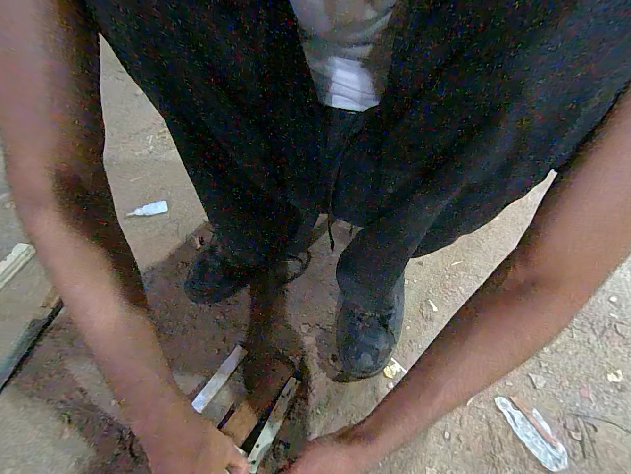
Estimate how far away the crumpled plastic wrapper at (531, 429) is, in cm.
42.2
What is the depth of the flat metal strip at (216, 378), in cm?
42.5
